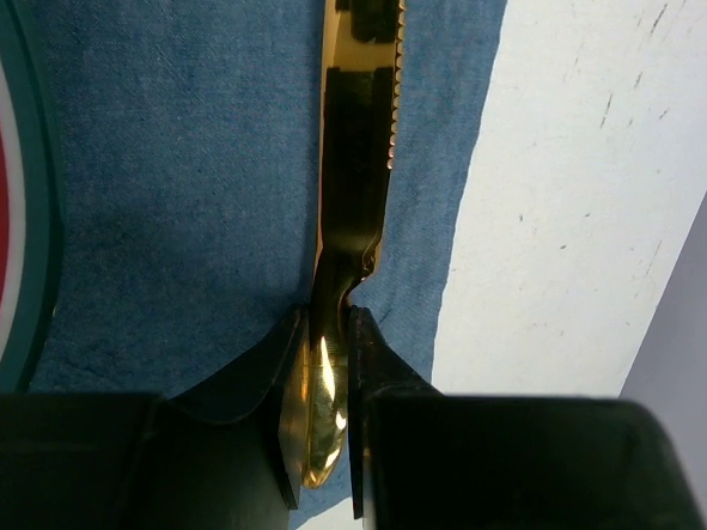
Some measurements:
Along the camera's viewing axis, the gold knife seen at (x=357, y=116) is 11.9 centimetres out.
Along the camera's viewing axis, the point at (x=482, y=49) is 14.7 centimetres out.
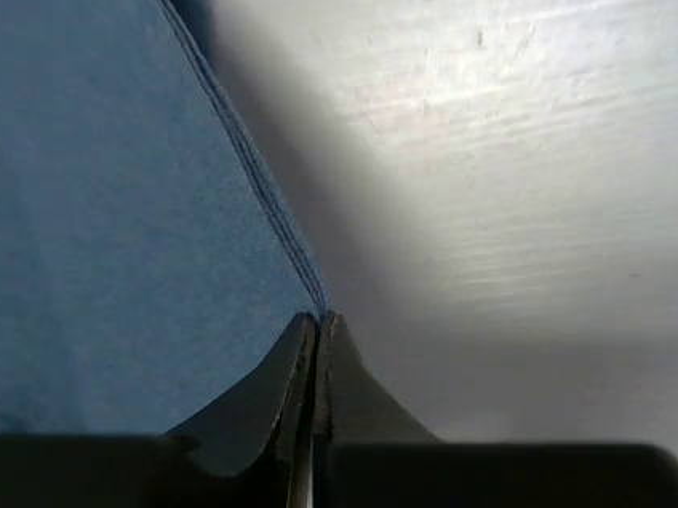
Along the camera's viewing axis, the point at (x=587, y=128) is 20.3 centimetres out.
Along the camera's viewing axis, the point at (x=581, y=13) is 20.0 centimetres out.
